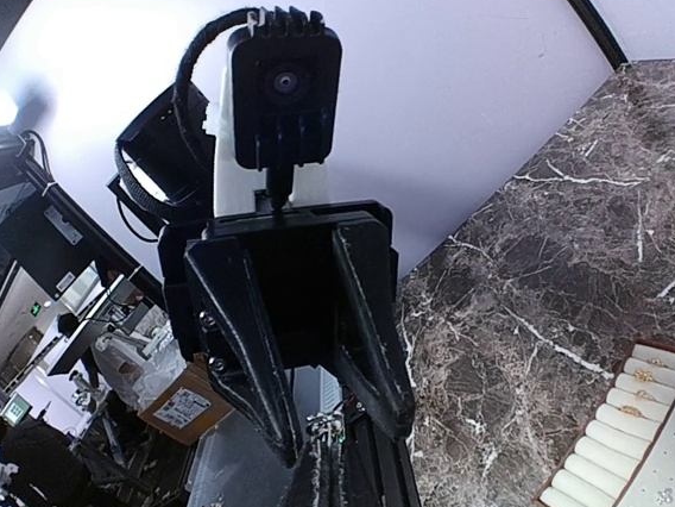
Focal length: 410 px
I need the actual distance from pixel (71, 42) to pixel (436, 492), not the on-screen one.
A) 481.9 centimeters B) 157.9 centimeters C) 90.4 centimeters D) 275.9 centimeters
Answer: C)
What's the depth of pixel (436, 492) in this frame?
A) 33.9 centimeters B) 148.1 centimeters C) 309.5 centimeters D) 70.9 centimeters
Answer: A)
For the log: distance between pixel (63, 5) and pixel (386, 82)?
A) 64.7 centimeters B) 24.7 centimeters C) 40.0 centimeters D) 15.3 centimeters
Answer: A)
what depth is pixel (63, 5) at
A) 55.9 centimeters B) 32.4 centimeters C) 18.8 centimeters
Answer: A)
